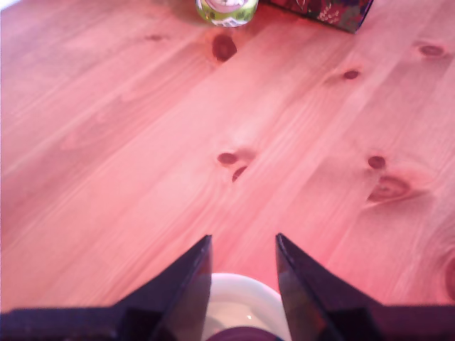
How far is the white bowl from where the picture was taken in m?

0.153

